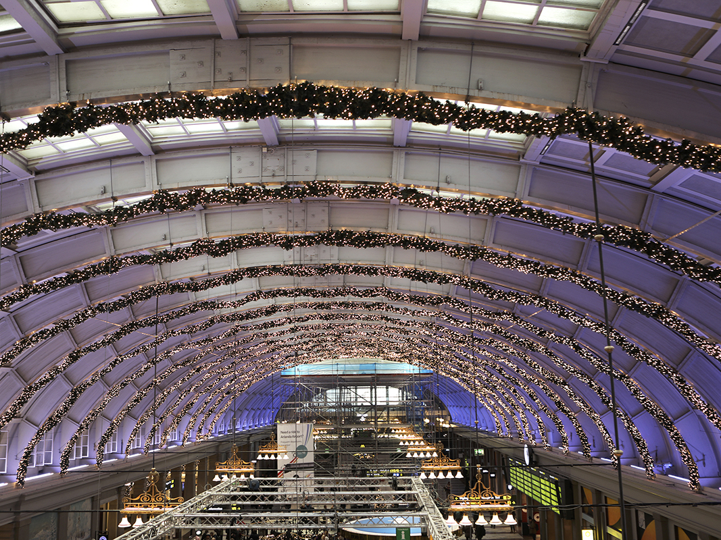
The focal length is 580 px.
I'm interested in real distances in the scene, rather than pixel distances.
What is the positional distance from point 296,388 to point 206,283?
1304 inches

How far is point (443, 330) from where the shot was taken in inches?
1091

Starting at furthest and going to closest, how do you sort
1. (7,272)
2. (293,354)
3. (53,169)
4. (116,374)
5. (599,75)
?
(293,354) → (116,374) → (7,272) → (53,169) → (599,75)

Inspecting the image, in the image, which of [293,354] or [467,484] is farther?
[467,484]

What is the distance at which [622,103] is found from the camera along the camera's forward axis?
857 cm

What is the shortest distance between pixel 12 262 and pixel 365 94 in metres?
11.8

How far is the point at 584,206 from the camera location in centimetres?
1237

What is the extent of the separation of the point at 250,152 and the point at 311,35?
430cm

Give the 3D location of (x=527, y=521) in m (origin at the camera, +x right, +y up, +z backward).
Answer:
(11.62, -17.54, -40.33)

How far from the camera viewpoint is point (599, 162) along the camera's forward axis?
11678 millimetres

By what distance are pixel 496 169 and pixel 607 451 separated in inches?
835

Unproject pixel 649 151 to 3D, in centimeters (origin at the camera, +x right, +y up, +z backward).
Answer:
(430, 177, -866)

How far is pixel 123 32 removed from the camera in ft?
28.3

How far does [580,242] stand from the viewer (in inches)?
600

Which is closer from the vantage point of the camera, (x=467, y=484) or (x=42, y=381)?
(x=42, y=381)

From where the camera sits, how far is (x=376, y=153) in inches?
500

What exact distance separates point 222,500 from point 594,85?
18.2 m

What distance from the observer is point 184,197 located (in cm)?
1229

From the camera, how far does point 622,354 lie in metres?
21.7

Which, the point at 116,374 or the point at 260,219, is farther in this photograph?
the point at 116,374

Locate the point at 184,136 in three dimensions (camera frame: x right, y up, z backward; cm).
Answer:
(-377, 286, -1225)

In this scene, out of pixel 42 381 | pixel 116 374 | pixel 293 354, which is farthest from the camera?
pixel 293 354

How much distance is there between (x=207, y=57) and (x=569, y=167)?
758cm
